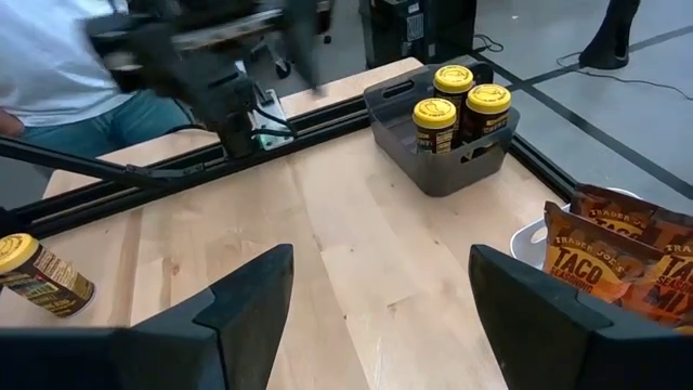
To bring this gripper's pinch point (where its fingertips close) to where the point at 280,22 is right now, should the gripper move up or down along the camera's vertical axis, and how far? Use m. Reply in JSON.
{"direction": "up", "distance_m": 0.151}

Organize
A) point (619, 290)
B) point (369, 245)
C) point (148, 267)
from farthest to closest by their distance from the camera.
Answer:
1. point (148, 267)
2. point (369, 245)
3. point (619, 290)

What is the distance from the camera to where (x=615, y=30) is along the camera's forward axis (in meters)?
1.980

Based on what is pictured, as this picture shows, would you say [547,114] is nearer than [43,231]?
No

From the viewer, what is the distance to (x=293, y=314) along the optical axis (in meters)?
0.380

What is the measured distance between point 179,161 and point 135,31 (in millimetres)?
391

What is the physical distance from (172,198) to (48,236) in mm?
195

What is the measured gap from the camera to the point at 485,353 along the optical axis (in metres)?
0.322

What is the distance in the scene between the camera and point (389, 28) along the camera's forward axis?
2.135 m

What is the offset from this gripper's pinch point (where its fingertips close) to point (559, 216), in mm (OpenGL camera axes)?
(157, 3, -166)

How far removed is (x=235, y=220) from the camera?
49.4cm

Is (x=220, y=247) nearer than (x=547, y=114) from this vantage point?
Yes

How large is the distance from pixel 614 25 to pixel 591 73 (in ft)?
0.861

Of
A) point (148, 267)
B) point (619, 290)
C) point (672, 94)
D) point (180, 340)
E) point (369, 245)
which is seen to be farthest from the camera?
point (672, 94)

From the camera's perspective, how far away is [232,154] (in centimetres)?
55.6

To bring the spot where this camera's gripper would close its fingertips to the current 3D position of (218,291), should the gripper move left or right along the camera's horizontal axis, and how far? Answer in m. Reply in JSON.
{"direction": "left", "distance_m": 0.037}

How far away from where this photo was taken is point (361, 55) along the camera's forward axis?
8.749ft

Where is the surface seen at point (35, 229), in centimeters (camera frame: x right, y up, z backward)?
(-47.8, -5.0, -52.9)

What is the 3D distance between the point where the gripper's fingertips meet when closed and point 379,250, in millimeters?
316

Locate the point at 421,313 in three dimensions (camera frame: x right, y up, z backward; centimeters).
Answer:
(7.6, -12.0, -35.8)

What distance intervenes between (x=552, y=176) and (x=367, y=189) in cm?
23.7

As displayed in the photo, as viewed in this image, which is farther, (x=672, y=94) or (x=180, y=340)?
(x=672, y=94)

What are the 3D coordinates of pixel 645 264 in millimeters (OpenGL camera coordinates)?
(207, -48, -241)

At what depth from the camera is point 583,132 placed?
5.715 ft

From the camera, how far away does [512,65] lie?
2.284 m

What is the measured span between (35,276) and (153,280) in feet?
0.377

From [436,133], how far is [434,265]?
0.153 metres
